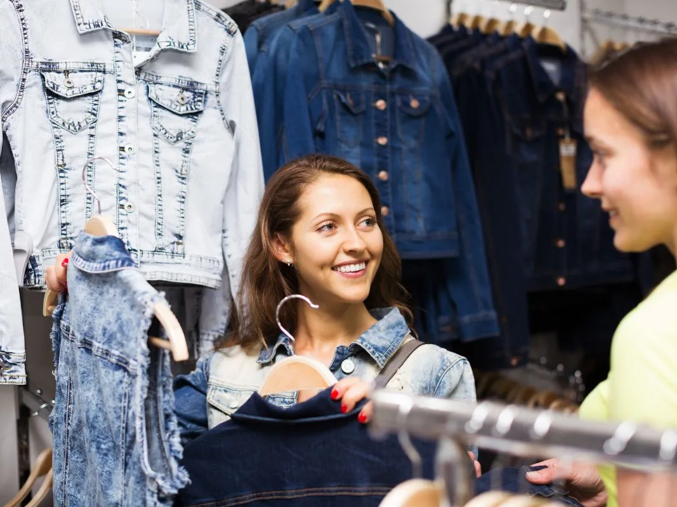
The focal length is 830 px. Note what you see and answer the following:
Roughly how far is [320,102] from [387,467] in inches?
52.8

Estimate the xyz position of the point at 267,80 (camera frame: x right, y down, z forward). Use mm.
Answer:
(-197, -482, 2290)

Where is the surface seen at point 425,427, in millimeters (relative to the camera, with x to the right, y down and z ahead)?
(83, 167, 791)

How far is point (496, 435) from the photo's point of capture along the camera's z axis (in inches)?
30.2

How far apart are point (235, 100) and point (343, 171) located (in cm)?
52

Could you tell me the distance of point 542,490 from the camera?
1.23m

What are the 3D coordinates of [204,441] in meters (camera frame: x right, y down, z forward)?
(-0.21, 0.30, 1.32)

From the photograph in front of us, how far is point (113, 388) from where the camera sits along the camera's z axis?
3.95 feet

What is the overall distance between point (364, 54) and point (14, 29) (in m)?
0.95

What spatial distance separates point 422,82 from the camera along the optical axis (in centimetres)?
246

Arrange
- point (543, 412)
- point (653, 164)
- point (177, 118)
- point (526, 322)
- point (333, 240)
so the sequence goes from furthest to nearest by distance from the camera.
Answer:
point (526, 322) > point (177, 118) > point (333, 240) > point (653, 164) > point (543, 412)

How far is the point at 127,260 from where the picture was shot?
126 cm

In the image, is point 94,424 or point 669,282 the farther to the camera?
point 94,424

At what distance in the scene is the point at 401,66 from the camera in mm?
2438

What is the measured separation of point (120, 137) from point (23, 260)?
0.36 m

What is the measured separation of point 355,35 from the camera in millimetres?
2364

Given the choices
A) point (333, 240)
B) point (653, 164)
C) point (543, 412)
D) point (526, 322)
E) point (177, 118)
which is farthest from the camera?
point (526, 322)

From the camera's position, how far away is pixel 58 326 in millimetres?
1489

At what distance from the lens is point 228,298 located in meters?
2.19

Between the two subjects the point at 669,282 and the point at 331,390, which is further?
the point at 331,390

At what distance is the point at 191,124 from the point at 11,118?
0.42 meters

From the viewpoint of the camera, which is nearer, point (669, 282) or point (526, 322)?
point (669, 282)

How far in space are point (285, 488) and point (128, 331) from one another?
0.33m
